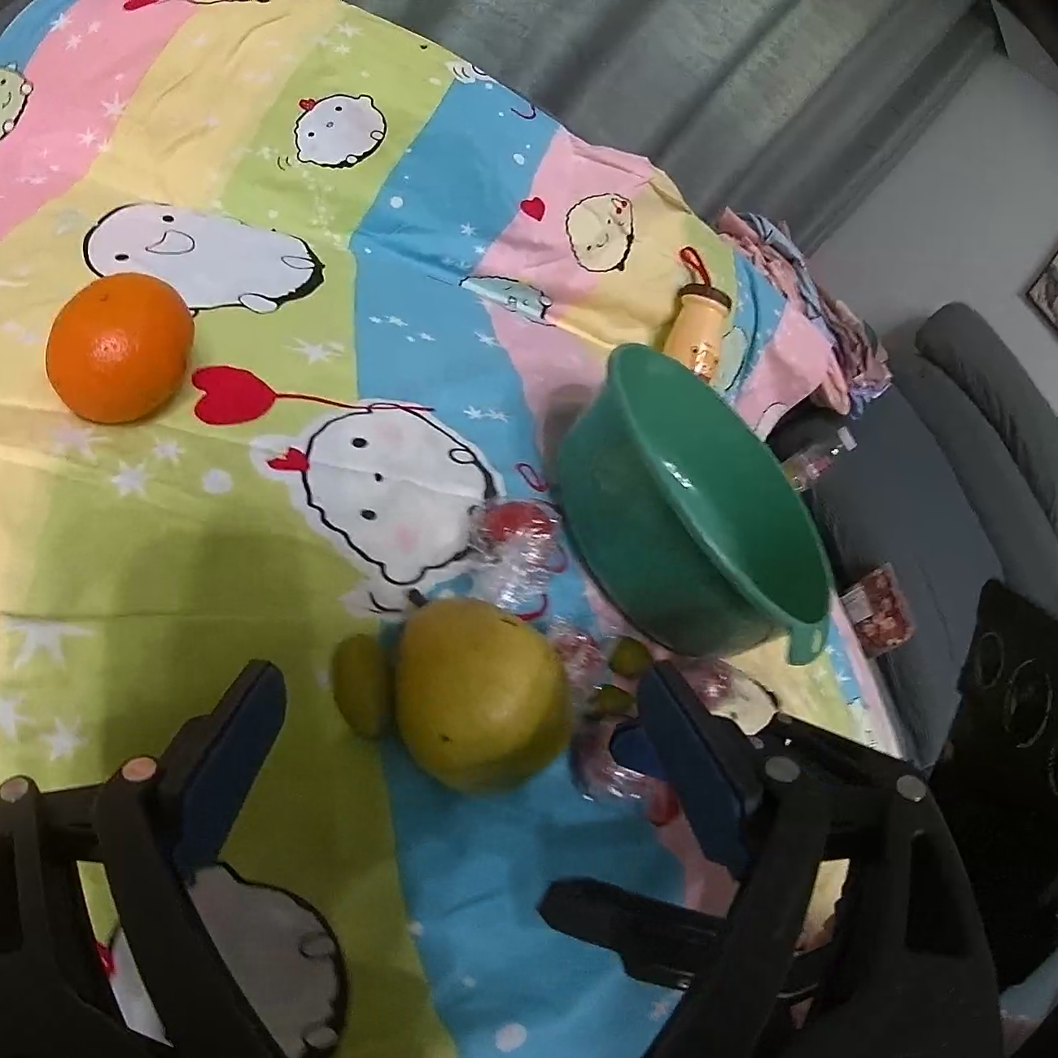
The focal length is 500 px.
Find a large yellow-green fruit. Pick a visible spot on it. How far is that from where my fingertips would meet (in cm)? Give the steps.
Where the fingertips would meet: pixel (467, 662), depth ≈ 13.1 cm
Large yellow-green fruit: pixel (482, 699), depth ≈ 13.0 cm
Ahead = object depth − fingertip depth = 13.0 − 13.1 = -0.1 cm
Right of the fingertips ≈ 0.4 cm
Down from the fingertips ≈ 1.1 cm
Total distance = √(ahead² + right² + down²) = √((-0.1)² + 0.4² + 1.1²) = 1.2 cm
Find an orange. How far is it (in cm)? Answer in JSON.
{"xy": [120, 339], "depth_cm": 13.8}
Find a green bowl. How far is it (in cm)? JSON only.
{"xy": [685, 519], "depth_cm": 19.4}
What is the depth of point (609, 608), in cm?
25.5
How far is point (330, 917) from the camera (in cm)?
10.7
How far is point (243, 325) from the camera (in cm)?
23.2
